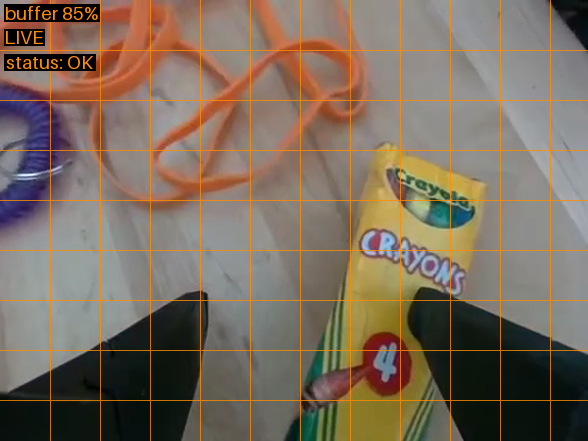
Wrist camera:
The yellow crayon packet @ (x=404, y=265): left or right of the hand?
Right
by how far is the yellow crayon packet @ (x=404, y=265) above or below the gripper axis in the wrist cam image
Up 13 millimeters
